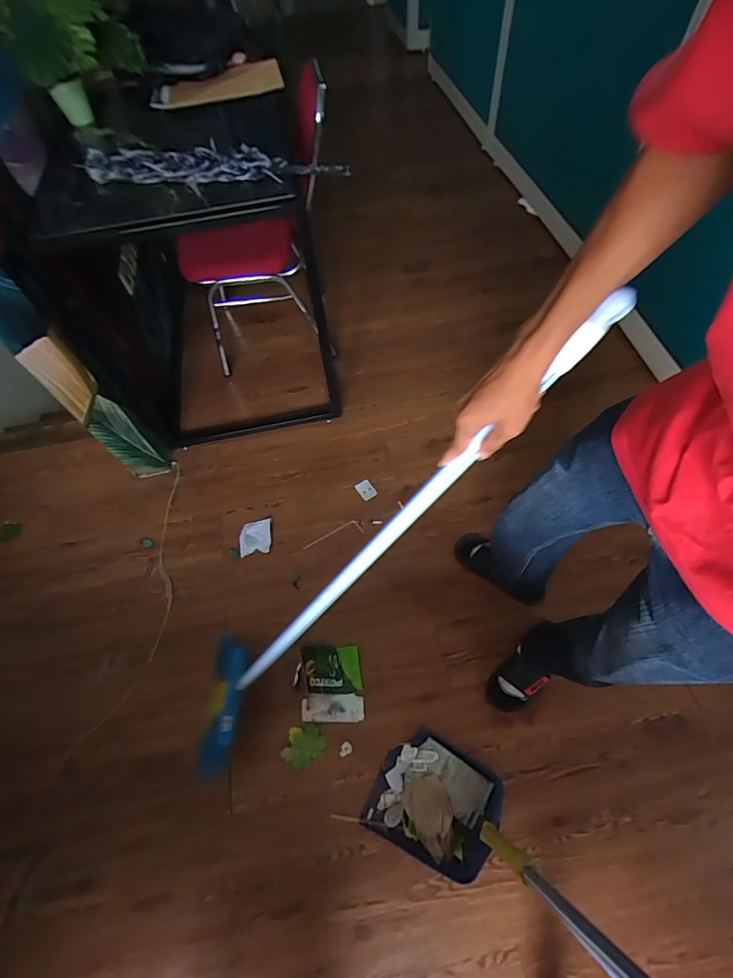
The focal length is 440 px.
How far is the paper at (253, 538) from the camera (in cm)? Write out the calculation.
Endpoints: (264, 518), (264, 554)
Actual size ≈ 11.7 cm
Apparent size = 554 − 518 = 36 px
Depth = focal length × actual size / apparent size = 440 × 11.7 / 36 = 143.0 cm
